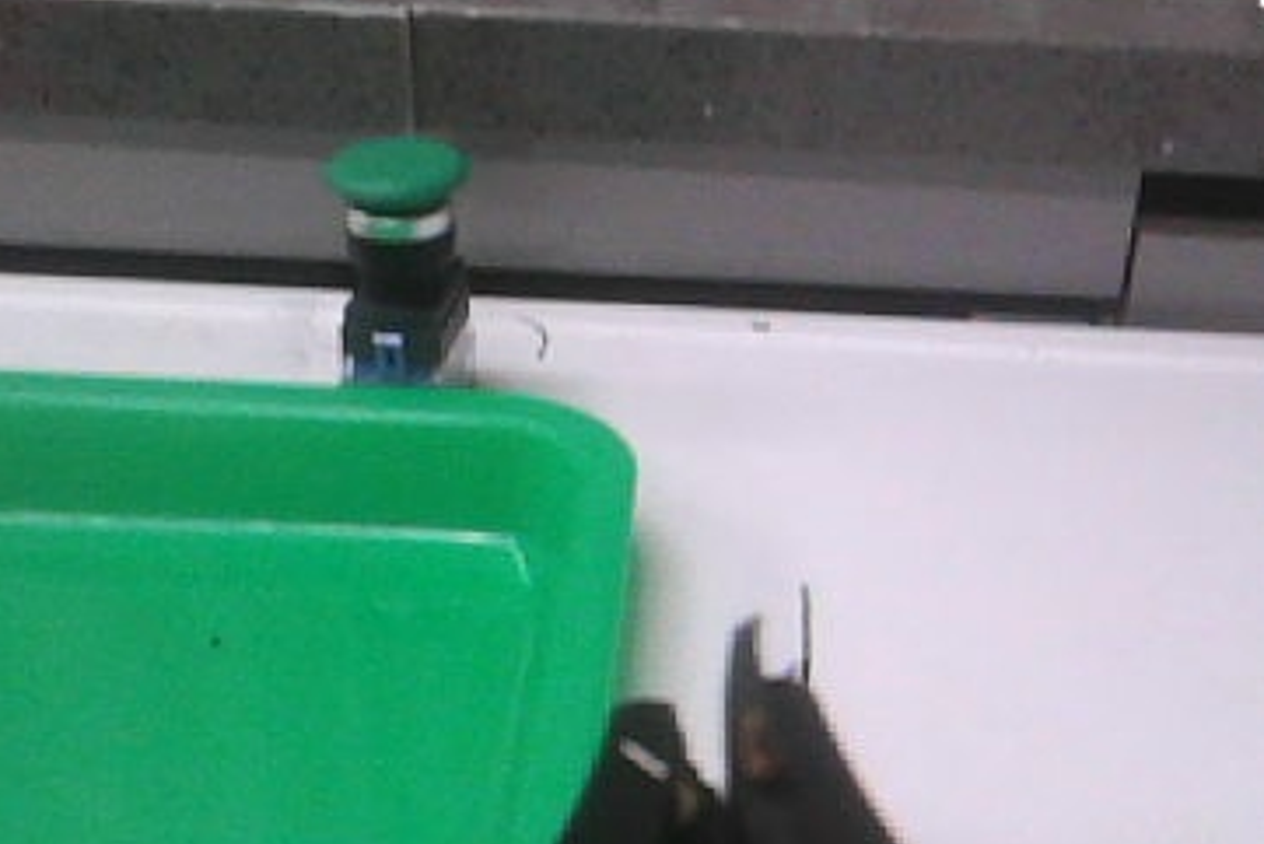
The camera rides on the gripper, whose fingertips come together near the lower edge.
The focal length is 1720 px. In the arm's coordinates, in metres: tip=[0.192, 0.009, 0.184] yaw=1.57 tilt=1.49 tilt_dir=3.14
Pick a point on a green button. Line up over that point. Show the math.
Green button: at (400, 253)
Where the gripper would land: below the image
Error right in the image ~ -0.082 m
Error up in the image ~ 0.335 m
Image right, in the arm's axes = (cos(yaw), sin(yaw)) = (cos(1.57), sin(1.57)) = (0.001, 1.000)
Image up, in the arm's axes = (-sin(yaw), cos(yaw)) = (-1.000, 0.001)
Move = error right * image right + error up * image up = -0.082 * (0.001, 1.000) + 0.335 * (-1.000, 0.001) = (-0.335, -0.082) m
New position = tip + move = (0.192, 0.009) + (-0.335, -0.082) = (-0.143, -0.073) m
Length of the move = sqrt((-0.335)**2 + (-0.082)**2) = 0.345 m
Lined up already (within 0.02 m)? 0.345 >= 0.02, so no
